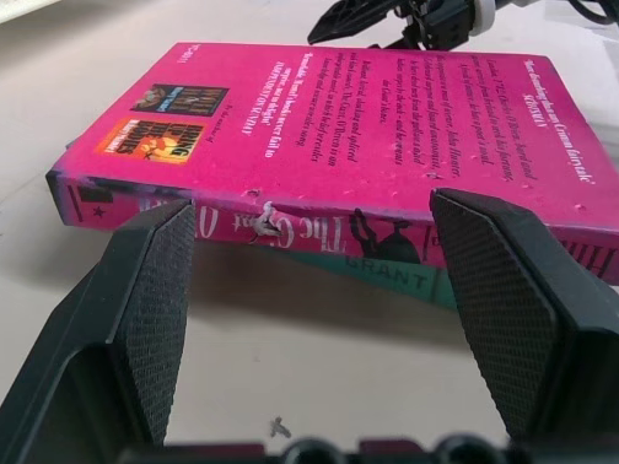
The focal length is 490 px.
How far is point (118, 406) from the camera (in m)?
0.06
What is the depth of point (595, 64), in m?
0.44
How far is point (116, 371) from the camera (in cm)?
6.1
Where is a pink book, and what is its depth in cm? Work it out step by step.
Position in the image: (370, 139)
Edges: (97, 121), (618, 174)
Size in pixels = sqrt((618 - 97)**2 + (174 - 121)**2) = 524 px
Actual size ~ 23.8 cm
Depth = focal length * actual size / size in pixels = 490 * 23.8 / 524 = 22.3 cm
